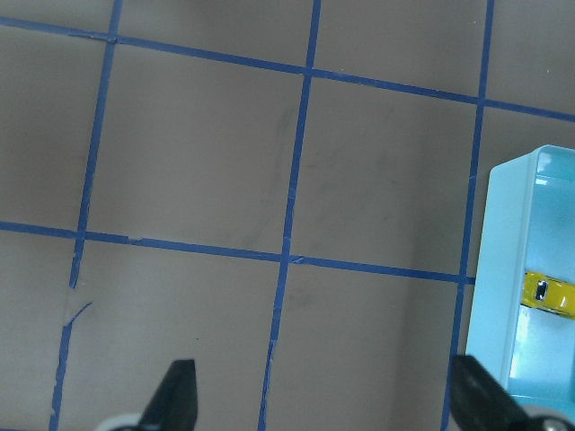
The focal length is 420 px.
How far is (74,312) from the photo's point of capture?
0.495 m

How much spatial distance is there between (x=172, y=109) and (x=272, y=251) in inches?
8.50

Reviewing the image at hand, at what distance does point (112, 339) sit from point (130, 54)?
0.347 m

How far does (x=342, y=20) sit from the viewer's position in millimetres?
538

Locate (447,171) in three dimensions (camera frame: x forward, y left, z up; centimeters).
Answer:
(55.2, -20.6, 5.6)

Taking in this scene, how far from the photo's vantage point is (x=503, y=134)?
56.2cm

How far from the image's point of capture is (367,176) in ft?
1.770

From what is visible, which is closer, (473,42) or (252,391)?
(252,391)

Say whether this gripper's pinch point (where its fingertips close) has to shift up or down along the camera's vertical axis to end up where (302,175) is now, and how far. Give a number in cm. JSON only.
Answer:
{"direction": "up", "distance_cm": 10.8}

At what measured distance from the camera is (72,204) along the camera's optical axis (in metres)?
0.495

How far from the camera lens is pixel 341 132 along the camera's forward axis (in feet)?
1.758

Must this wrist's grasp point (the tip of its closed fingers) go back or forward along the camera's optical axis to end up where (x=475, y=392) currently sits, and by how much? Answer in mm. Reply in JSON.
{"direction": "back", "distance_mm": 35}

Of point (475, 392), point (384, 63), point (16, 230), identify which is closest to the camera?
point (475, 392)

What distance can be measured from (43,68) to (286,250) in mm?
364

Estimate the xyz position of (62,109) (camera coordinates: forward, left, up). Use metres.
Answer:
(0.495, 0.275, 0.124)

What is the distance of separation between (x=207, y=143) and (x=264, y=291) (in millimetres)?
198

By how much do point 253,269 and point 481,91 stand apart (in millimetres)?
386

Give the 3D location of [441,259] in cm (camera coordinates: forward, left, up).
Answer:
(55.0, -19.7, -6.3)

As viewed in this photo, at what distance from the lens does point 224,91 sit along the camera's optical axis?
0.518 m

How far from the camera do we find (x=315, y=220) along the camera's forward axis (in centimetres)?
53.1

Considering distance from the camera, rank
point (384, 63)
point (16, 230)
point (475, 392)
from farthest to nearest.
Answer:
point (384, 63), point (16, 230), point (475, 392)

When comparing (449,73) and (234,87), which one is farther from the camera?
(449,73)

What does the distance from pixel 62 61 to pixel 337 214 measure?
382mm

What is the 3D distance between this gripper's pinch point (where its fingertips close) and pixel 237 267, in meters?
0.367

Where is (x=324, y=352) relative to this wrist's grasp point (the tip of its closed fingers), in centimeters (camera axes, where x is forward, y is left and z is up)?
(37.1, -3.0, -11.8)

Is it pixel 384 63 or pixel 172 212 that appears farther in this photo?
pixel 384 63

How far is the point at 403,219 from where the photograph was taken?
1.787ft
